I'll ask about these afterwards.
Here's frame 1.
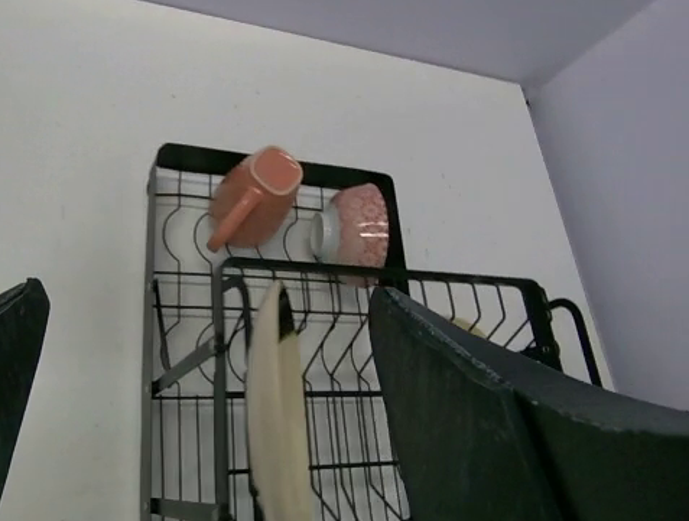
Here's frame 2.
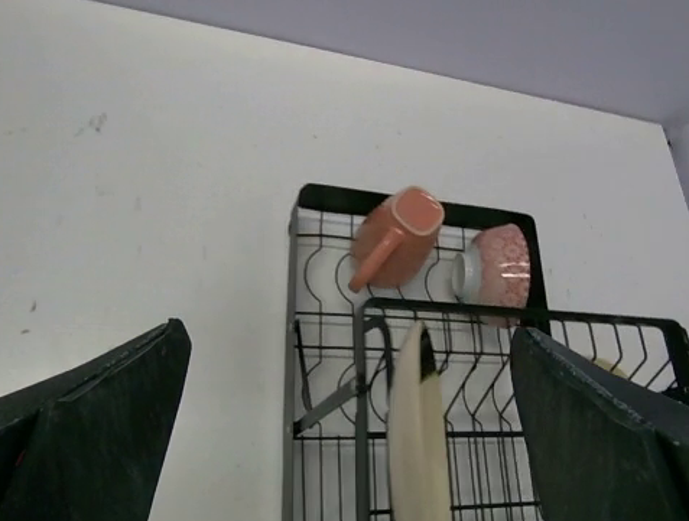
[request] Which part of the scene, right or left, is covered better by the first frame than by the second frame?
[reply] right
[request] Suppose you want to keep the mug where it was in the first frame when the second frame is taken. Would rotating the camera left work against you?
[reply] yes
